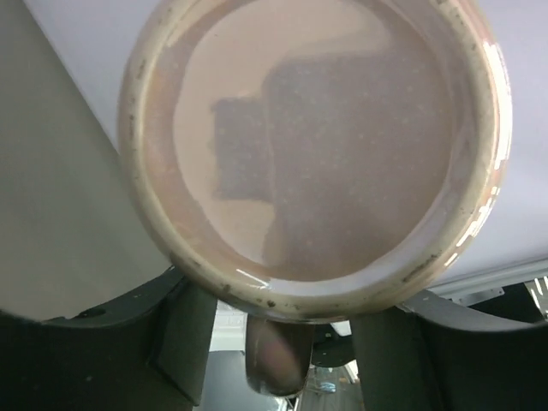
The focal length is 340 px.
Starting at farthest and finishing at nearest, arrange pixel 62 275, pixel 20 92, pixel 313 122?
1. pixel 20 92
2. pixel 62 275
3. pixel 313 122

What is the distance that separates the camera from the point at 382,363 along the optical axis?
0.087 meters

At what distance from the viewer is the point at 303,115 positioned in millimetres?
82

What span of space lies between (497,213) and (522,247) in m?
0.102

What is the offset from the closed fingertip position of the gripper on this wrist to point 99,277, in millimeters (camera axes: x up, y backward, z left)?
(-111, -454, 326)

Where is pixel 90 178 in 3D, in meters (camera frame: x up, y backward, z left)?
(0.055, -0.661, 0.375)

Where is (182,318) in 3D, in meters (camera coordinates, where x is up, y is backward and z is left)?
(-0.031, -0.093, 0.027)

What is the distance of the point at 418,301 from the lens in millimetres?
84

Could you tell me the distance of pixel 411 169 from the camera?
3.26 inches

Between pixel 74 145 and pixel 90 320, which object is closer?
pixel 90 320

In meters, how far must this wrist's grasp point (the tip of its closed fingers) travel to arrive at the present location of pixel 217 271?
0.068

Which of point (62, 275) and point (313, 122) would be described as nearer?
point (313, 122)

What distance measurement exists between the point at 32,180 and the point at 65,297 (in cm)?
20.4

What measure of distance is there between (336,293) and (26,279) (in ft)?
1.903

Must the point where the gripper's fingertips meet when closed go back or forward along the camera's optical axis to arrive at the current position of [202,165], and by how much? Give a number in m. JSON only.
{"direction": "back", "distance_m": 0.061}

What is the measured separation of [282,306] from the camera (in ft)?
0.263

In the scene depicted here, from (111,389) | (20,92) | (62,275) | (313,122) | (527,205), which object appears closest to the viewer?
(111,389)

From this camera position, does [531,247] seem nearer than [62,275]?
No

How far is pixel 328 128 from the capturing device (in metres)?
0.082

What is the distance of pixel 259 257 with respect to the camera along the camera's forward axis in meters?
0.085

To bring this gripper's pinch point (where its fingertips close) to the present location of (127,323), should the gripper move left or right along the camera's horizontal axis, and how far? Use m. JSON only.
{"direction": "left", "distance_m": 0.029}

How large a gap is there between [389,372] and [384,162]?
0.052 metres

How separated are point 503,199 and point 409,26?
2.297ft

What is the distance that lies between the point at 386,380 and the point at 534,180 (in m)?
0.698

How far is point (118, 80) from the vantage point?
0.749 meters

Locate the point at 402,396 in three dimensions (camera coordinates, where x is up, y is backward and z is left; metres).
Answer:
(-0.043, -0.075, -0.028)

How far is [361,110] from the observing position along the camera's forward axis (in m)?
0.083
